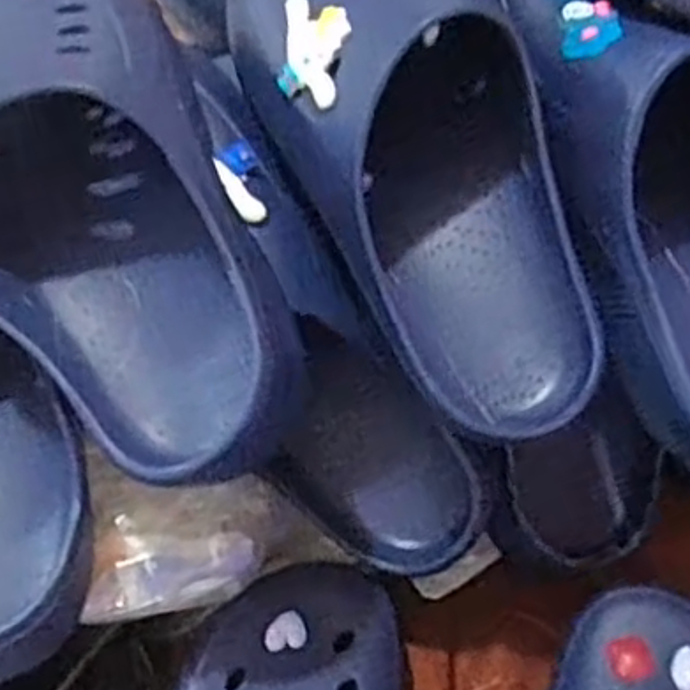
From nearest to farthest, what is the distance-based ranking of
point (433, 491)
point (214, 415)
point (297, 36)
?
point (214, 415) → point (297, 36) → point (433, 491)

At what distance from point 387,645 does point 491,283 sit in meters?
0.180

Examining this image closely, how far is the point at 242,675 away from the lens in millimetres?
475

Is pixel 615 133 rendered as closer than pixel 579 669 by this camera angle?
Yes

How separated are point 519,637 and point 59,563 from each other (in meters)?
0.257

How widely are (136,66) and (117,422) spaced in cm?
14.1

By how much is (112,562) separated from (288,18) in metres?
0.256

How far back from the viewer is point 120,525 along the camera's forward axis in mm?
454

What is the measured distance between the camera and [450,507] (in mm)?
493

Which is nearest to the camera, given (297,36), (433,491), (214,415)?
(214,415)

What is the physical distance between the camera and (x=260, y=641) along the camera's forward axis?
483 mm

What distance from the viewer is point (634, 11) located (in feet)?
1.493

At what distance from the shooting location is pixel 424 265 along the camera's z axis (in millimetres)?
453

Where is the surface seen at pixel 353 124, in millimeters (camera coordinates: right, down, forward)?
(4, -91, 416)

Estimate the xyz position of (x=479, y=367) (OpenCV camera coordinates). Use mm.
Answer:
(58, 10, 439)

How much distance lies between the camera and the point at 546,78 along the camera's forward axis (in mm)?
447

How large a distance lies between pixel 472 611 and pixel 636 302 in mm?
214

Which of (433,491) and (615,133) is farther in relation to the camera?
(433,491)

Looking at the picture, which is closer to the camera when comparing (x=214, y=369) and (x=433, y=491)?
(x=214, y=369)

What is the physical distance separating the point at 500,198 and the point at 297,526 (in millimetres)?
189

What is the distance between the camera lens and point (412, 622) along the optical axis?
1.809 ft

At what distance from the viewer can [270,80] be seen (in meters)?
0.456

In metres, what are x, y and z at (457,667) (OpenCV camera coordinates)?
(0.059, 0.170, 0.531)
